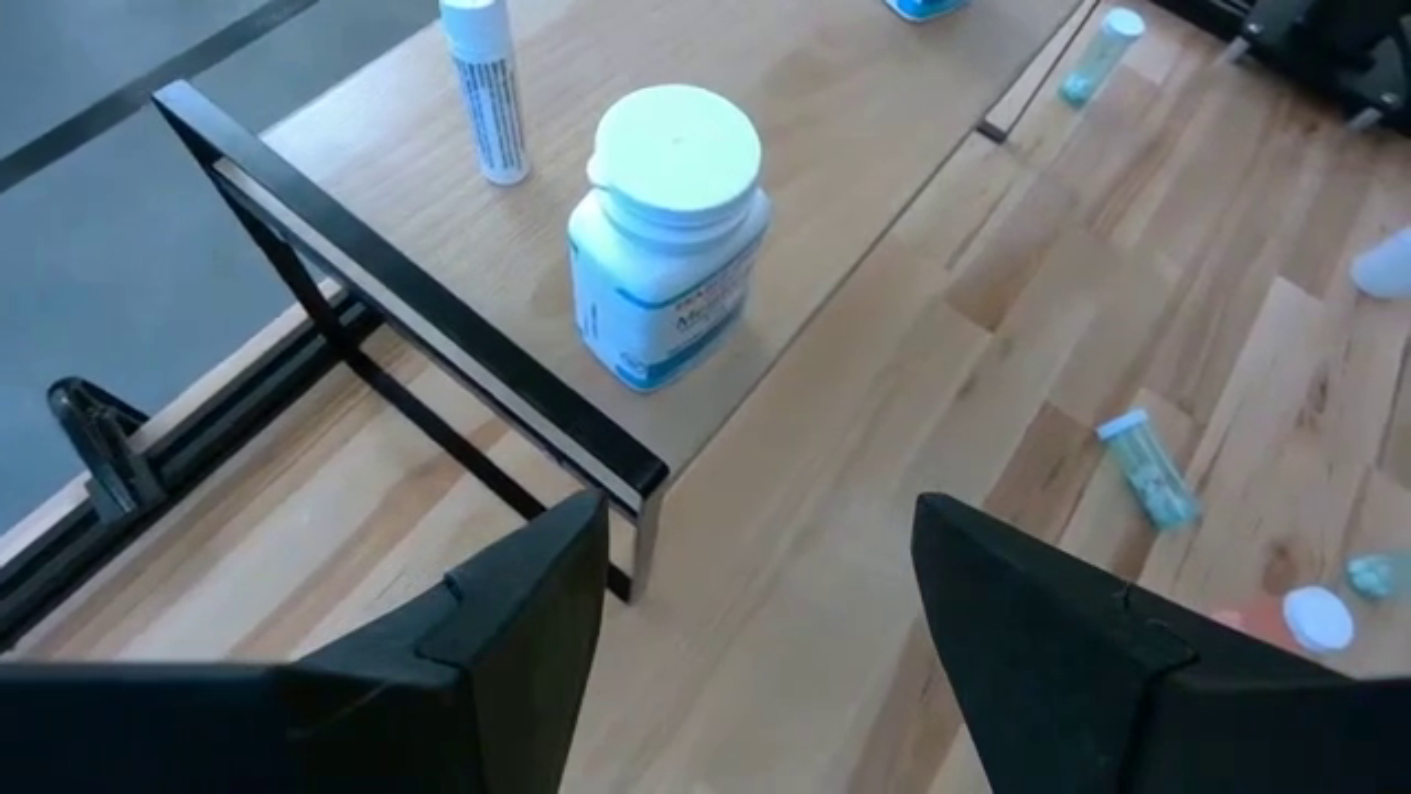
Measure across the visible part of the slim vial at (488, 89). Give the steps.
Real span ~ 1.6 cm
Endpoints: (465, 94), (517, 85)
Apparent span = sqrt((517 - 465)**2 + (94 - 85)**2) = 53 px
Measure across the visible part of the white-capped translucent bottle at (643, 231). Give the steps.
Real span ~ 4.9 cm
Endpoints: (574, 212), (752, 262)
Apparent span = sqrt((752 - 574)**2 + (262 - 212)**2) = 185 px
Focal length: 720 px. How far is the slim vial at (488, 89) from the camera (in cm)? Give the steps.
Distance = focal length * real span / apparent span = 720 * 1.6 / 53 = 21.7 cm
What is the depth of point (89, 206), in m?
1.330
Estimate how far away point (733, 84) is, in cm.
29.0
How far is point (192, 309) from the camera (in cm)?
126.6
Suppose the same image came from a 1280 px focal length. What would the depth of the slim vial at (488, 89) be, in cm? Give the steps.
Distance = focal length * real span / apparent span = 1280 * 1.6 / 53 = 38.6 cm
